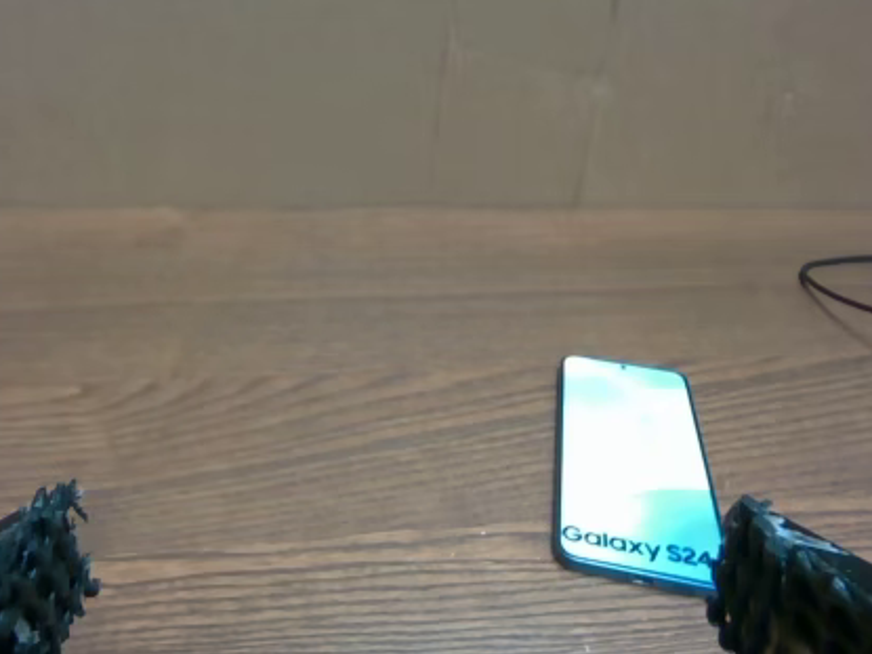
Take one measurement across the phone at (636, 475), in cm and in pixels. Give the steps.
Physical size ≈ 7.5 cm
Edge pixels: (555, 472), (708, 478)
Size in the image = √((708 − 555)² + (478 − 472)²) = 153 px
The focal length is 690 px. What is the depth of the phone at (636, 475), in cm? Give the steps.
Depth = focal length × physical size / size in the image = 690 × 7.5 / 153 = 33.8 cm
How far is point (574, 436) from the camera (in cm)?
35.7
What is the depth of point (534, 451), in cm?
35.8
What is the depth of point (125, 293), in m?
0.46
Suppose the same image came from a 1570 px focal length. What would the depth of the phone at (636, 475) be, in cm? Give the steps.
Depth = focal length × physical size / size in the image = 1570 × 7.5 / 153 = 77.0 cm
